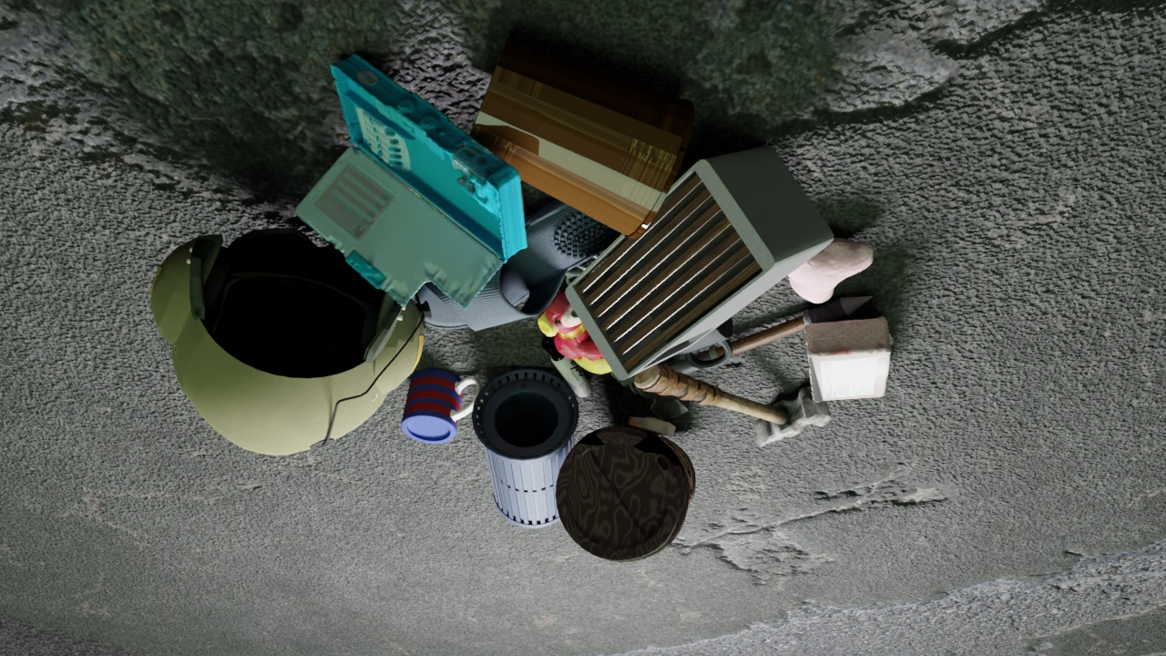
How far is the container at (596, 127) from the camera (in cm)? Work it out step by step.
Edge pixels: (481, 103), (678, 172)
True span ≈ 18.4 cm
Apparent span = √((678 - 481)² + (172 - 103)²) = 209 px
Focal length ≈ 840 px
Depth = focal length × true span / apparent span = 840 × 18.4 / 209 = 74.0 cm
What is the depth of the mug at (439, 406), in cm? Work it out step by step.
Edge pixels: (447, 370), (431, 443)
True span ≈ 10.4 cm
Apparent span = √((447 - 431)² + (443 - 370)²) = 75 px
Depth = focal length × true span / apparent span = 840 × 10.4 / 75 = 116.5 cm
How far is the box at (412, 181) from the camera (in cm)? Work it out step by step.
Edge pixels: (330, 65), (525, 218)
True span ≈ 22.1 cm
Apparent span = √((525 - 330)² + (218 - 65)²) = 248 px
Depth = focal length × true span / apparent span = 840 × 22.1 / 248 = 74.9 cm
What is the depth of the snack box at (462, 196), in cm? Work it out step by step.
Edge pixels: (386, 168), (515, 169)
True span ≈ 13.4 cm
Apparent span = √((515 - 386)² + (169 - 168)²) = 129 px
Depth = focal length × true span / apparent span = 840 × 13.4 / 129 = 87.3 cm
